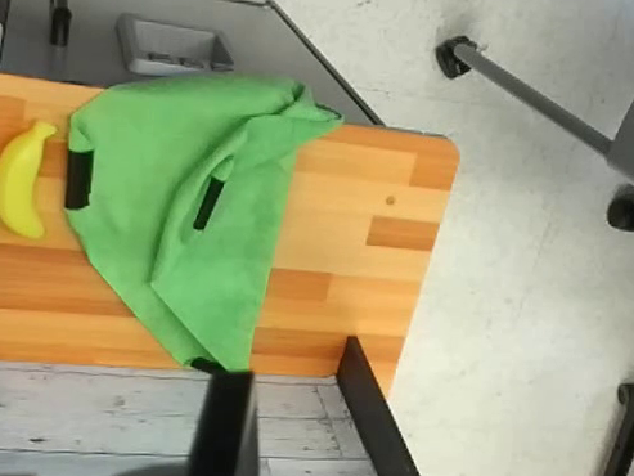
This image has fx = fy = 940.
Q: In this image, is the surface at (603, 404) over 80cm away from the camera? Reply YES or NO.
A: YES
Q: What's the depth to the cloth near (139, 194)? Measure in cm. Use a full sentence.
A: The range from the camera to the cloth near (139, 194) is 75.8cm.
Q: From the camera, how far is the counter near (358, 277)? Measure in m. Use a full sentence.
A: Along the camera's viewing axis, the counter near (358, 277) is 0.801m out.
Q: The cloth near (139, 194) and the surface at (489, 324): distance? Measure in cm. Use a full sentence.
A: In the real scene, the cloth near (139, 194) and the surface at (489, 324) are separated by 87.8cm, point to point.
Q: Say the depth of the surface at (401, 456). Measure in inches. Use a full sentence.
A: The camera sees the surface at (401, 456) at a depth of 27.7in.
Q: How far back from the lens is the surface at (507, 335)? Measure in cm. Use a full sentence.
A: The range from the camera to the surface at (507, 335) is 152.5cm.
